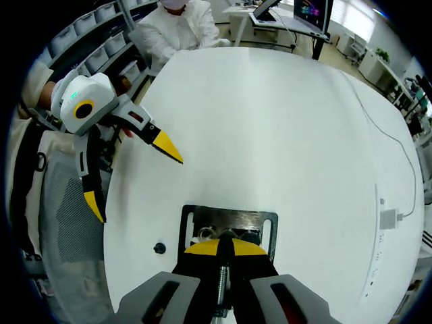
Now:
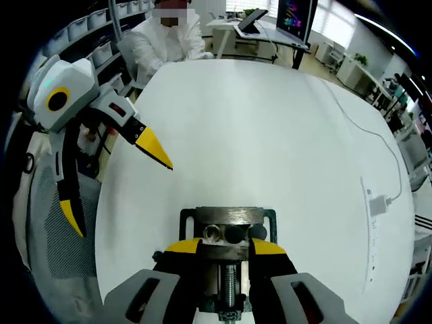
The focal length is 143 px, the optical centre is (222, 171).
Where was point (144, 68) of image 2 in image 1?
[157, 57]
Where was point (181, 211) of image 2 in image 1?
[183, 207]
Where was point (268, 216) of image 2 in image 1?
[270, 219]
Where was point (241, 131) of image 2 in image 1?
[253, 128]
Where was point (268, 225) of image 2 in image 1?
[269, 229]
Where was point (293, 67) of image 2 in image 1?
[313, 57]
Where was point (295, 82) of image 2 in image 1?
[315, 75]
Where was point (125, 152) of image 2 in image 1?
[136, 143]
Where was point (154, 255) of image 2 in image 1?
[155, 246]
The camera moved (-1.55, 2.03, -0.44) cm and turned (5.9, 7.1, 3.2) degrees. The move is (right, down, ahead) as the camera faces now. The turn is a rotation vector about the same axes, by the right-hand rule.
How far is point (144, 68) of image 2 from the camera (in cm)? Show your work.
In image 1: (157, 57)
Lens distortion: too large to triangulate
Depth by eye ≈ 48.4 cm
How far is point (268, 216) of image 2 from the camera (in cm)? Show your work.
In image 1: (270, 219)
Lens distortion: too large to triangulate
Depth by eye ≈ 19.2 cm
